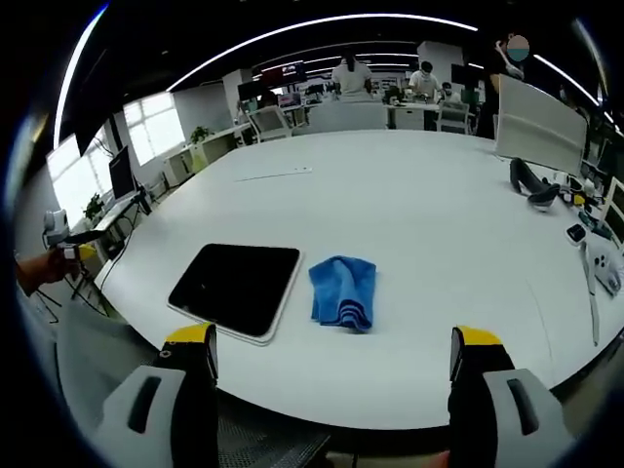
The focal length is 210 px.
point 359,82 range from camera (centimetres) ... 193.9
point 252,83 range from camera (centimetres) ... 242.6
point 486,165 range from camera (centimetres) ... 51.1
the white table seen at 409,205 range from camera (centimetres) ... 38.2
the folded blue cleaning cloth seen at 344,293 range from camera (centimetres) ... 22.0
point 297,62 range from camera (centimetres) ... 214.8
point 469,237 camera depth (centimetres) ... 28.5
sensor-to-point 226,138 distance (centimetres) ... 365.7
